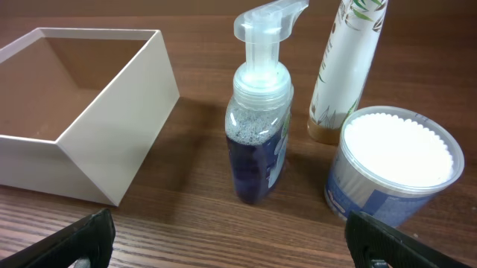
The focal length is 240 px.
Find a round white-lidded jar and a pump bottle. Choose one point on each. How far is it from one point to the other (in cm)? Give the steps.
Round white-lidded jar: at (395, 167), depth ≈ 16.4 cm
Pump bottle: at (260, 129), depth ≈ 16.9 cm
Offset across the image ≈ 9.6 cm
Depth offset = 16.9 − 16.4 = 0.5 cm
Total distance = √(offset across the image² + depth offset²) = √(9.6² + 0.5²) = 9.6 cm
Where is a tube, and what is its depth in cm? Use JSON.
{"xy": [343, 68], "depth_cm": 21.1}
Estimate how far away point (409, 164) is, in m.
0.17
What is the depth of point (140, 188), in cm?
26.2
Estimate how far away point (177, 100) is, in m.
0.36
